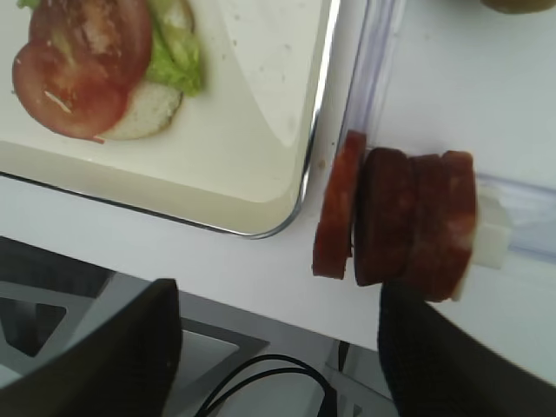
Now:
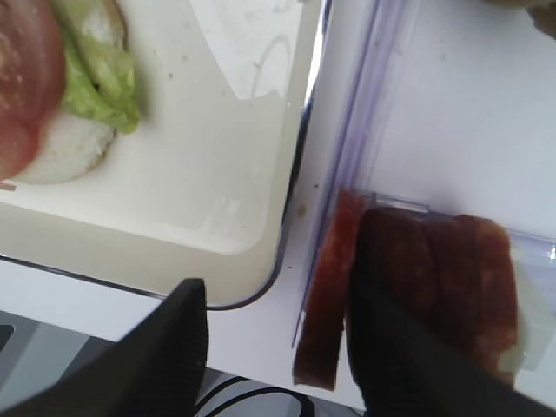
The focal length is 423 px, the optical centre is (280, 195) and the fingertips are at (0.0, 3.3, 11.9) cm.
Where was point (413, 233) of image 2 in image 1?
[401, 159]
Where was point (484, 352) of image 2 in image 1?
[450, 234]
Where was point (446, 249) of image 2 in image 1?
[425, 167]
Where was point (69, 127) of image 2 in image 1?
[148, 93]
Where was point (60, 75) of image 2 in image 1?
[148, 51]
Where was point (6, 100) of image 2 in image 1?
[106, 71]
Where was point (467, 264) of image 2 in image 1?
[440, 175]
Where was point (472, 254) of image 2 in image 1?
[444, 168]
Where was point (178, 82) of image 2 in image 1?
[229, 62]
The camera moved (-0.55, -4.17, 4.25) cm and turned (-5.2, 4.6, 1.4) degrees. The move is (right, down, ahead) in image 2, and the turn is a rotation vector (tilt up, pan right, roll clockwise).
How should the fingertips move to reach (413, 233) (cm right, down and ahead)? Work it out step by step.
In image 1: (401, 159)
Lens distortion: small
With the camera's turn undone = (401, 159) rotated by (5.2, -4.6, -1.4) degrees = (365, 118)
Shift in y = 118 − 233 = -115 px
Pixels from centre = 118 − 195 = -77 px
Depth = (focal length × move down − pixels from centre × move ahead) ÷ shift = (423 × (-4.17) − (-77) × 4.25) ÷ (-115) = (-1763.91 − (-327.25)) ÷ (-115) = -1436.66 ÷ (-115) = 12.5 cm
Right of the camera = (x − centre x) × depth ÷ focal length = (413 − 280) × 12.5 ÷ 423 = 3.9 cm
Down from the camera = (y − centre y) × depth ÷ focal length = (233 − 195) × 12.5 ÷ 423 = 1.1 cm
Offset = (right, down, depth) − fingertips = (3.9, 1.1, 12.5) − (0.0, 3.3, 11.9) = (3.9, -2.2, 0.6) cm
Would closing now pinch that exact spot? no
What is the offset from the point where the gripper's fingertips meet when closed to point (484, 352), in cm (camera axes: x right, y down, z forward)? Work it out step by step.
In image 1: (450, 234)
Lens distortion: small
With the camera's turn undone = (450, 234) rotated by (5.2, -4.6, -1.4) degrees = (412, 191)
Shift in y = 191 − 352 = -161 px
Pixels from centre = 191 − 195 = -4 px
Depth = (focal length × move down − pixels from centre × move ahead) ÷ shift = (423 × (-4.17) − (-4) × 4.25) ÷ (-161) = (-1763.91 − (-17)) ÷ (-161) = -1746.91 ÷ (-161) = 10.9 cm
Right of the camera = (x − centre x) × depth ÷ focal length = (484 − 280) × 10.9 ÷ 423 = 5.3 cm
Down from the camera = (y − centre y) × depth ÷ focal length = (352 − 195) × 10.9 ÷ 423 = 4.0 cm
Offset = (right, down, depth) − fingertips = (5.3, 4.0, 10.9) − (0.0, 3.3, 11.9) = (5.3, 0.7, -1.0) cm
Would closing now pinch that exact spot? no
